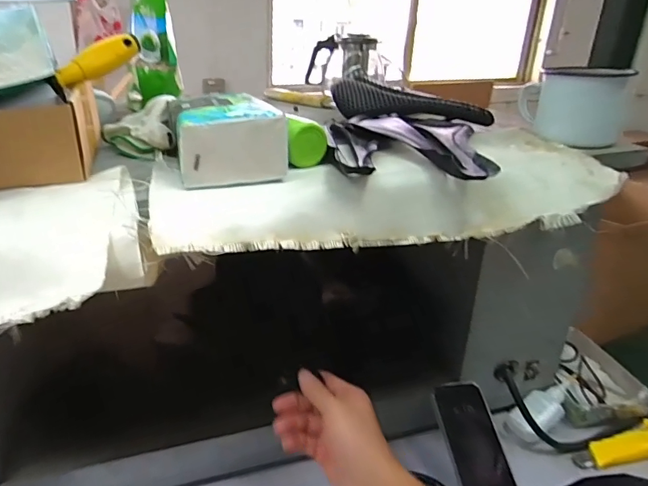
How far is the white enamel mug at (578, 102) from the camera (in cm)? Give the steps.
Endpoints: (518, 102), (630, 102)
True span ~ 14.9 cm
Span in the image = 630 - 518 = 112 px
Focal length ~ 440 px
Depth = focal length * true span / span in the image = 440 * 14.9 / 112 = 58.5 cm
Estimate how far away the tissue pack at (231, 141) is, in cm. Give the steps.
Endpoints: (175, 136), (287, 136)
True span ~ 11.6 cm
Span in the image = 287 - 175 = 112 px
Depth = focal length * true span / span in the image = 440 * 11.6 / 112 = 45.6 cm
